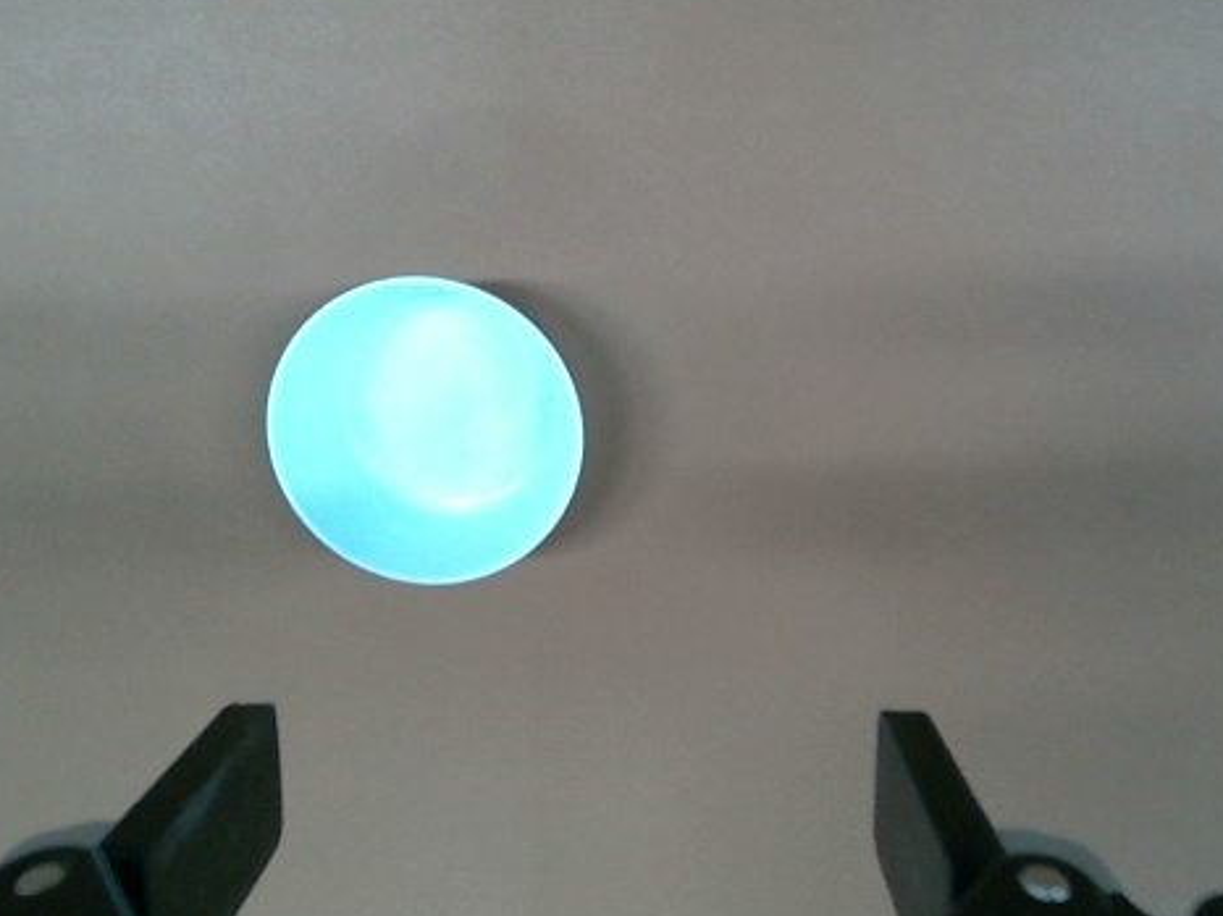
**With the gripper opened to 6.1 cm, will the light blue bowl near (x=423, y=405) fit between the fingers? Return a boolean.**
false

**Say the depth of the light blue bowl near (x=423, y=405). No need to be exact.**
The z-distance from the camera to the light blue bowl near (x=423, y=405) is 41 cm.

